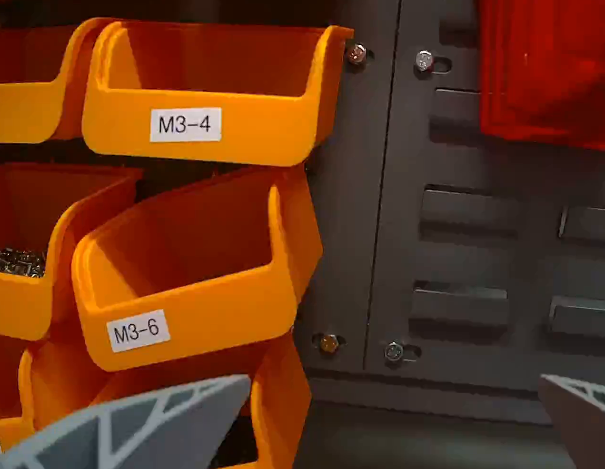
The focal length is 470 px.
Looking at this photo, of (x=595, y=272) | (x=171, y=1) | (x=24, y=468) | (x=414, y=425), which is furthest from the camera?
(x=171, y=1)

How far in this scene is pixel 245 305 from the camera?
16.7 cm

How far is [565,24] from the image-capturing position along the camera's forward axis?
0.292 feet

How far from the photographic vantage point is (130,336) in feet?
0.60

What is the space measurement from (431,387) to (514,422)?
0.05m

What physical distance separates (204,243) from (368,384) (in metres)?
0.11

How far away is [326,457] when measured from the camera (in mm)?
243

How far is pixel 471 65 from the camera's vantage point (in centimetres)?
22.6

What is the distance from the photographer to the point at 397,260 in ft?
0.78

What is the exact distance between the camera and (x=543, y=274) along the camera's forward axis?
22.0 cm

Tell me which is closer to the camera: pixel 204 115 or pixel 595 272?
pixel 204 115

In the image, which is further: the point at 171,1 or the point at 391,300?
the point at 171,1

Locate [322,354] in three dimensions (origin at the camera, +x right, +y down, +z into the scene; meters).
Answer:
(0.009, 0.065, 0.249)

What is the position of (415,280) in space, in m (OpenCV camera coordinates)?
(0.058, 0.024, 0.236)

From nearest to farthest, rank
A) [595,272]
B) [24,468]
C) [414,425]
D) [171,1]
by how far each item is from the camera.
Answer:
[24,468] → [595,272] → [414,425] → [171,1]

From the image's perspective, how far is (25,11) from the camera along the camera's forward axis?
11.32 inches

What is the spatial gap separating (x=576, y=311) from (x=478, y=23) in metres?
0.16

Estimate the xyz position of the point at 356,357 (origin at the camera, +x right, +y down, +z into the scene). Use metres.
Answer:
(0.027, 0.066, 0.244)

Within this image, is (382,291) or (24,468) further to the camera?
(382,291)

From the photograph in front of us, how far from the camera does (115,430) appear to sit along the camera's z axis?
8.3cm

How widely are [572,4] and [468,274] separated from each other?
16.2cm

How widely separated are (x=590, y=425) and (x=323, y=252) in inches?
6.95

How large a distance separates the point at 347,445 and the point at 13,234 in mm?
222
